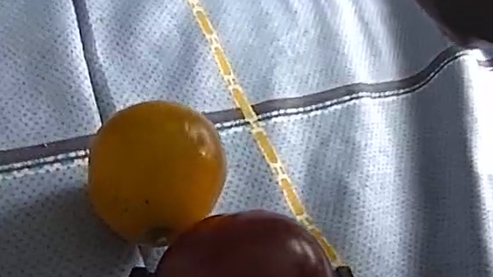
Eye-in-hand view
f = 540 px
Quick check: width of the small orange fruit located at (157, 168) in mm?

34

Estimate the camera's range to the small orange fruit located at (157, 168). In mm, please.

126

